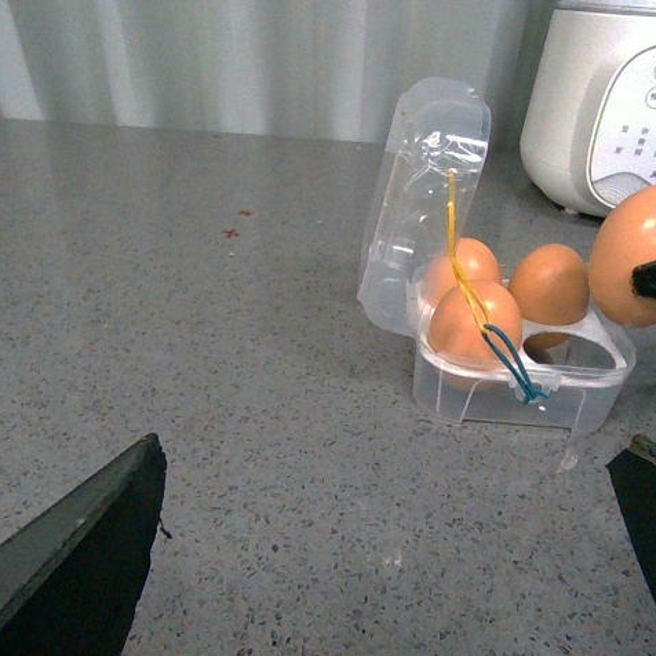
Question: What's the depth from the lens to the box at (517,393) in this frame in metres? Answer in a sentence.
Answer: From where the picture was taken, the box at (517,393) is about 0.238 metres away.

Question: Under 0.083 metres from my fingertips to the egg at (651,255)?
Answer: no

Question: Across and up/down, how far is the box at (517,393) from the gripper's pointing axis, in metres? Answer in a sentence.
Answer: In the tool frame, pointing the fingers straight at the box at (517,393) calls for a shift of 0.068 metres right and 0.070 metres down.

